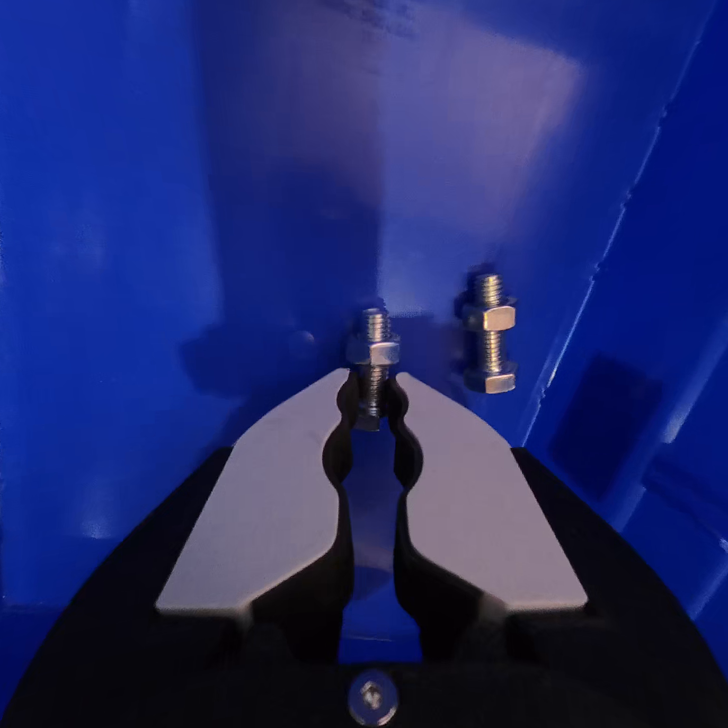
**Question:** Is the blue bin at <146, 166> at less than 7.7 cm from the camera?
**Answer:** no

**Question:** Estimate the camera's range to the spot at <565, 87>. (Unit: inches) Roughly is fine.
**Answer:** about 5 in

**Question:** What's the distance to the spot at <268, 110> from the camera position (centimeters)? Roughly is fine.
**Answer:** about 12 cm

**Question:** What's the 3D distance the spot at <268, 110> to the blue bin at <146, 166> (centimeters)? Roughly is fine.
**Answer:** about 4 cm

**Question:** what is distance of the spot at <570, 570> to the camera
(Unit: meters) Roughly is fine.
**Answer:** about 0.07 m

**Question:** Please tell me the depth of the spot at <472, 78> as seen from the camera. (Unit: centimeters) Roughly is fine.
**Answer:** about 13 cm

